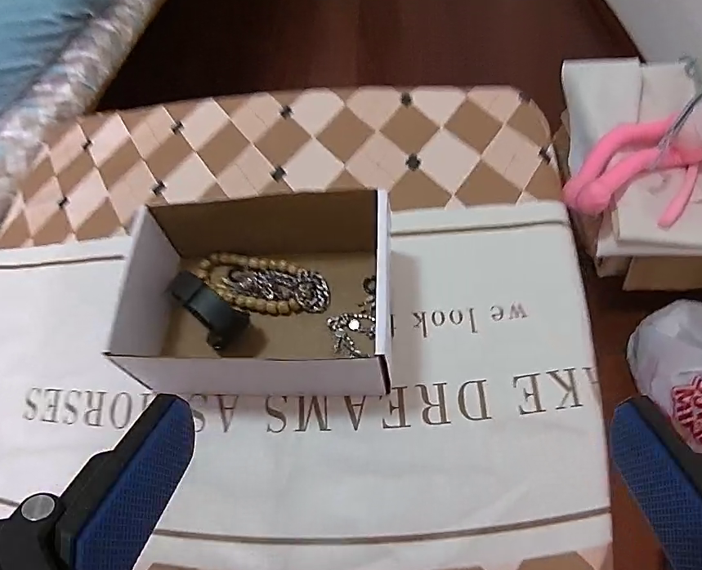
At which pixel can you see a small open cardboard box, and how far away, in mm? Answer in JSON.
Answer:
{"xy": [144, 284], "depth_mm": 347}

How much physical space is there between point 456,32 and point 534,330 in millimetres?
1199

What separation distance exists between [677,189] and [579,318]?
1.736ft

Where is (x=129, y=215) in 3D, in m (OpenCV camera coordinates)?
(-0.212, -0.063, 0.446)

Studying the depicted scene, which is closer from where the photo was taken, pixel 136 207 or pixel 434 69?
pixel 136 207

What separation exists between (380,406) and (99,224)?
31.8 cm

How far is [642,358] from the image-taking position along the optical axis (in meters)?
0.685

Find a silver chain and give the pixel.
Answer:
(288, 287)

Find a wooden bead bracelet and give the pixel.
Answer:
(242, 263)

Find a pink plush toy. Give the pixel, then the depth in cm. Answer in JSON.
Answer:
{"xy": [692, 141], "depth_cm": 66.2}

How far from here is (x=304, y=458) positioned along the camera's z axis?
31.9cm

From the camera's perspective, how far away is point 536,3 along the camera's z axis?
4.355 ft

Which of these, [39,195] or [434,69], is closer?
[39,195]

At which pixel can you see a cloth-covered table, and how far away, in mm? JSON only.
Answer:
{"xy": [405, 434], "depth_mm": 319}

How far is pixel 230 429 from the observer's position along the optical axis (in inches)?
13.14

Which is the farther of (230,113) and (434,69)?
(434,69)

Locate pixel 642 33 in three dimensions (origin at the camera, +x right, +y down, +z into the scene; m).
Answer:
(0.726, -0.635, 1.000)

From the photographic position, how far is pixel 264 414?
337 mm

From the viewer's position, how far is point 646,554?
594 millimetres

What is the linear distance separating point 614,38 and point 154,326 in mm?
1404

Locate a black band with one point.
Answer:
[209,309]

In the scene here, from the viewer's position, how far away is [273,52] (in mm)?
1299

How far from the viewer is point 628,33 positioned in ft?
3.571
